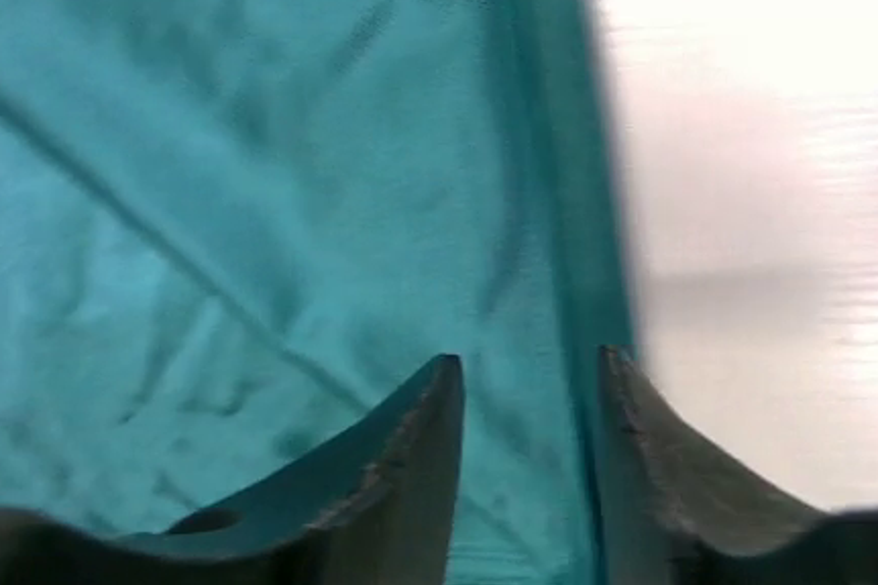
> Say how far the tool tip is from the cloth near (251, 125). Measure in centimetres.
Around 10.7 cm to the cloth near (251, 125).
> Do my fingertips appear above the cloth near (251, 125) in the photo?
No.
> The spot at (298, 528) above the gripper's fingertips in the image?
No.
